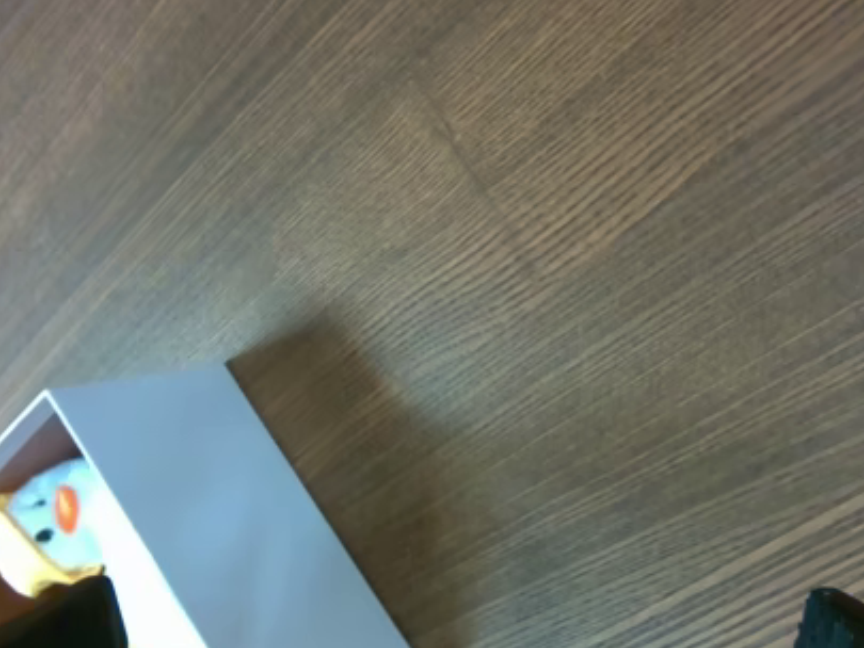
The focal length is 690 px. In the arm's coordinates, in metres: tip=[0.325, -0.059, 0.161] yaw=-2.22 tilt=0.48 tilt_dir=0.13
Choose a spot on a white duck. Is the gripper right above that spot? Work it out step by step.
White duck: pixel (62, 531)
Going straight down, the gripper lands at: (633, 411)
Offset right in the image ≈ -0.213 m
Offset up in the image ≈ -0.051 m
Image right, in the arm's axes = (cos(yaw), sin(yaw)) = (cos(-2.22), sin(-2.22)) = (-0.605, -0.797)
Image up, in the arm's axes = (-sin(yaw), cos(yaw)) = (0.797, -0.605)
Move = offset right · image right + offset up · image up = -0.213 · (-0.605, -0.797) + (-0.051) · (0.797, -0.605) = (0.088, 0.201) m
Target = tip + move = (0.325, -0.059) + (0.088, 0.201) = (0.413, 0.142) m
Length of the move = √(0.088² + 0.201²) = 0.219 m
Lined up (within 0.02 m)? 0.219 ≥ 0.02, so no
